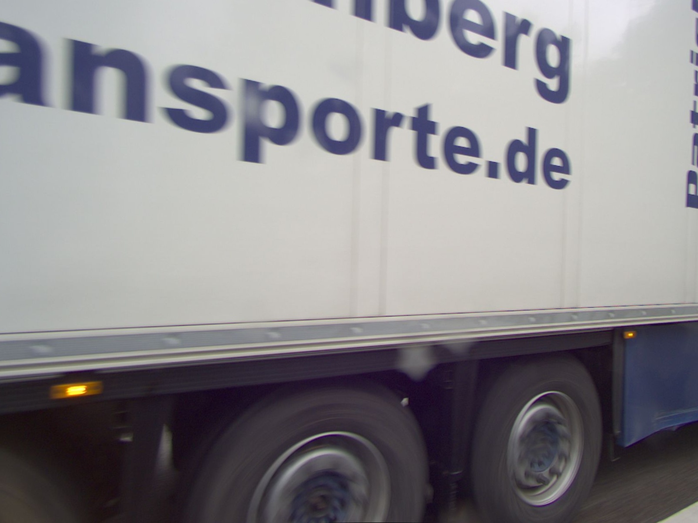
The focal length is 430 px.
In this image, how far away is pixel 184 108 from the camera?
1.32 meters

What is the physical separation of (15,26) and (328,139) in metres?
0.85

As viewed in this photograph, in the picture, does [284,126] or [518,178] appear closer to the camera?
[284,126]

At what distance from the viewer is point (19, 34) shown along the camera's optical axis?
3.59ft

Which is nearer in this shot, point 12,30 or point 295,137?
point 12,30

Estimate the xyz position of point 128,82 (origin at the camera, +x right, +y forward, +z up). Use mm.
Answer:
(-668, 1367, 527)

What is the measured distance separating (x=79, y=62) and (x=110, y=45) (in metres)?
0.12

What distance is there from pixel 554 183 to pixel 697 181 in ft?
4.71

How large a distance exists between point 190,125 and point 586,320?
6.81 ft

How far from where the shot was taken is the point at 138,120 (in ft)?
4.40

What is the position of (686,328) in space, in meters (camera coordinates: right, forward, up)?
(2.27, 2.74, -0.44)

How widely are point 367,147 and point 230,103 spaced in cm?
54

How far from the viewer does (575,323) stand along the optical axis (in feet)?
7.37

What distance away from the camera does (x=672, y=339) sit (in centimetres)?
260

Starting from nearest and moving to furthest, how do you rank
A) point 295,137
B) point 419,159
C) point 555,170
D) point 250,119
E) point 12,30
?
point 12,30 < point 250,119 < point 295,137 < point 419,159 < point 555,170

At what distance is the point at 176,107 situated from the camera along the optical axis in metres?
1.32

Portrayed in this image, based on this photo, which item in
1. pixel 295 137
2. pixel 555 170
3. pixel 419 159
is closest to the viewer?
pixel 295 137

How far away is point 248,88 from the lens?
4.89 feet

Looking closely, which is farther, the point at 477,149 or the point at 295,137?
the point at 477,149

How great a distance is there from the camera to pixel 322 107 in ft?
5.26

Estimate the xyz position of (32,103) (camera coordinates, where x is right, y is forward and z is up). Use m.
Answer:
(-0.88, 1.28, 0.43)

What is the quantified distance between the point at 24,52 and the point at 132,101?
24 cm

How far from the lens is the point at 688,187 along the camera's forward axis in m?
2.69
